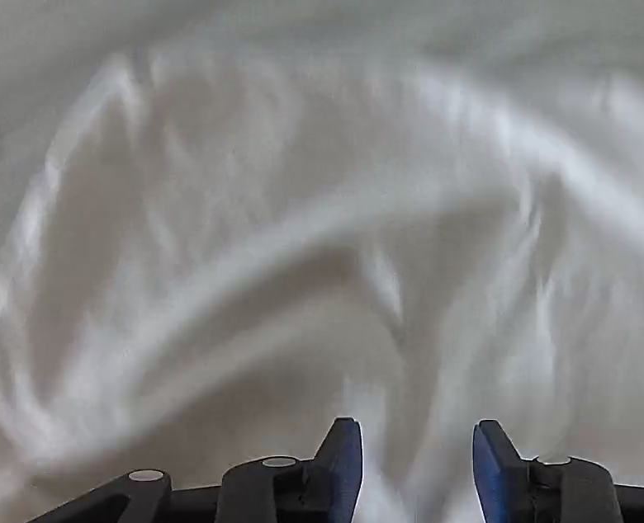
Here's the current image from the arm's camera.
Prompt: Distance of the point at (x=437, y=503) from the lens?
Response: 6.7 inches.

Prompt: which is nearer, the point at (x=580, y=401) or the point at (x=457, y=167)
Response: The point at (x=580, y=401).

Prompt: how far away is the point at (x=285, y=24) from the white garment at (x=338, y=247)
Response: 7.3 inches.

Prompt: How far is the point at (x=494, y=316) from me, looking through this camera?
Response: 8.3 inches.

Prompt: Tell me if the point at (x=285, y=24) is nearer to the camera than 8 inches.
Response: No.

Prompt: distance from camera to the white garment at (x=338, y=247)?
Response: 9.1 inches.

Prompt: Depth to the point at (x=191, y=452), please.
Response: 7.0 inches.

